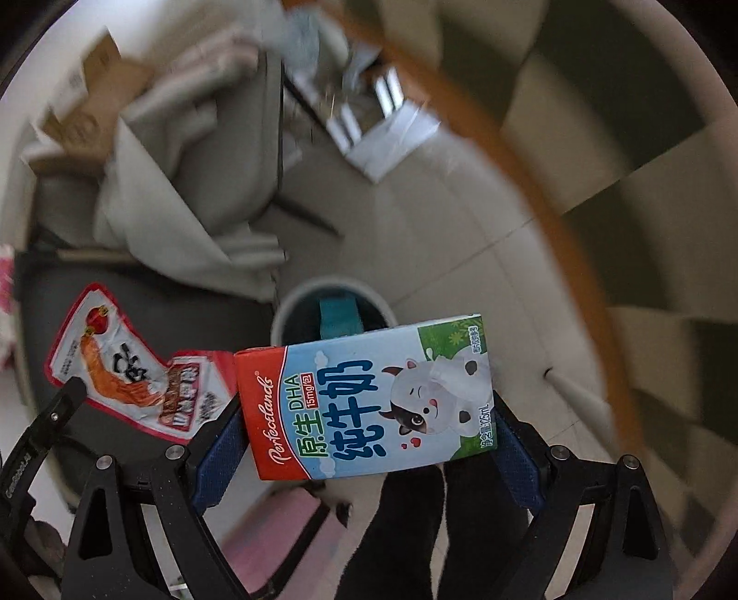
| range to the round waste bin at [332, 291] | 21 inches |
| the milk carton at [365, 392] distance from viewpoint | 4 inches |
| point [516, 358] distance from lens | 25 inches |
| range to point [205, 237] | 15 inches |
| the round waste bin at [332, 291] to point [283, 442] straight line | 17 inches |
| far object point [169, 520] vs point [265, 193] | point [265, 193] |
